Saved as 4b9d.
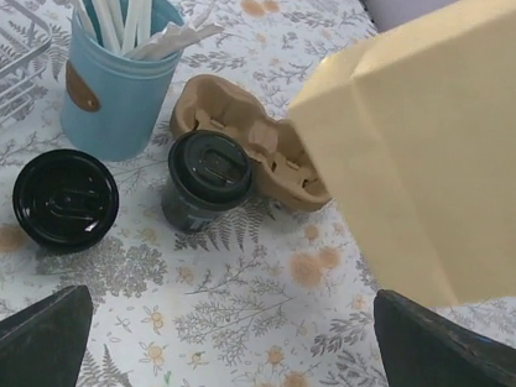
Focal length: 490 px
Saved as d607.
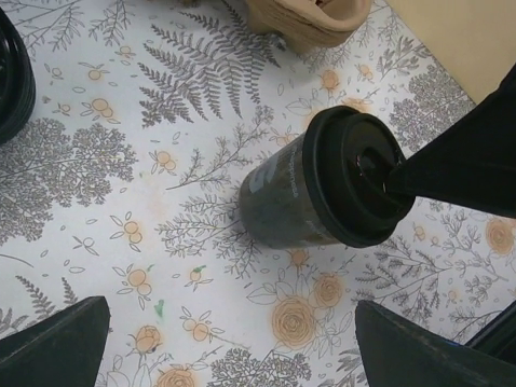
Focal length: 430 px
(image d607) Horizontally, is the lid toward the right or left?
right
